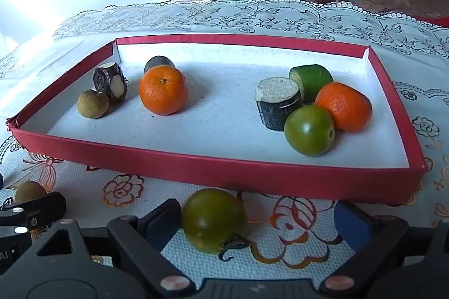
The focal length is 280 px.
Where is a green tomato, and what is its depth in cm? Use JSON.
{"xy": [214, 220], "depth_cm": 12.9}
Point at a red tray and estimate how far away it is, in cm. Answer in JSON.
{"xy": [228, 168], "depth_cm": 15.3}
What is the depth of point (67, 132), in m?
0.220
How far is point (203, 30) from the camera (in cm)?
41.8
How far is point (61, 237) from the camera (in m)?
0.070
